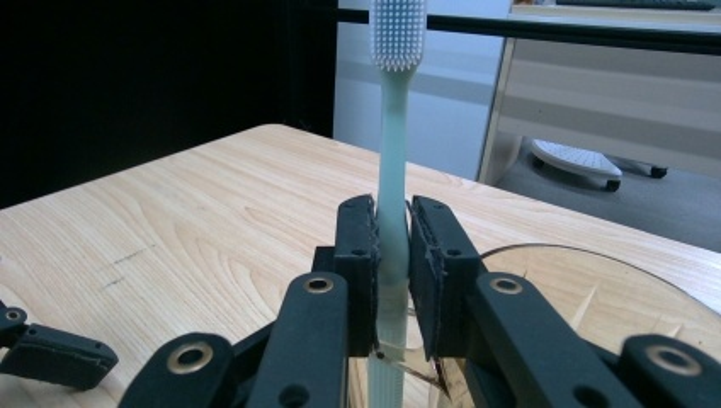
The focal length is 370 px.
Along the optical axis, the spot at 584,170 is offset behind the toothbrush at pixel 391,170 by 66.5 inches.
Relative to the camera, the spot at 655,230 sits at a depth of 58.3 inches.
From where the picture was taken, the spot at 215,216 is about 12.6 inches away.
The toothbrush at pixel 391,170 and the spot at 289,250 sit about 7.9 inches from each other.
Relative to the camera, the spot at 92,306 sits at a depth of 8.9 inches.
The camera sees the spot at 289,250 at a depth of 11.0 inches.
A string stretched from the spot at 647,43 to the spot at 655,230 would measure 38.3 inches.
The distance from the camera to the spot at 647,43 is 32.6 inches.
